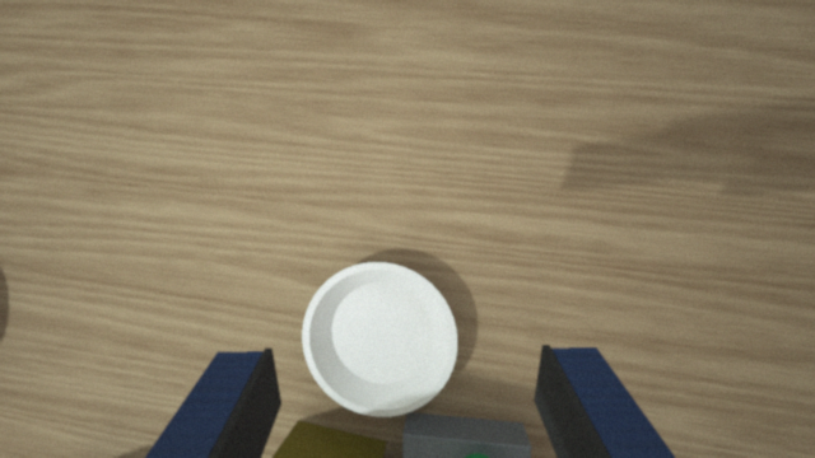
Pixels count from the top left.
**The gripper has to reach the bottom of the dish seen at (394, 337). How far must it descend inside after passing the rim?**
roughly 1cm

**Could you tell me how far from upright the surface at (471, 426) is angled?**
roughly 0 degrees

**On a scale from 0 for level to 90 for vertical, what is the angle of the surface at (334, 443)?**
roughly 90 degrees

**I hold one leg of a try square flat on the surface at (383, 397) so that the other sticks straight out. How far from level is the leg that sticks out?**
roughly 39 degrees

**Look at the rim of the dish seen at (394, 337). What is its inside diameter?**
roughly 8cm

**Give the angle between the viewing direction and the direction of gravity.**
roughly 7 degrees

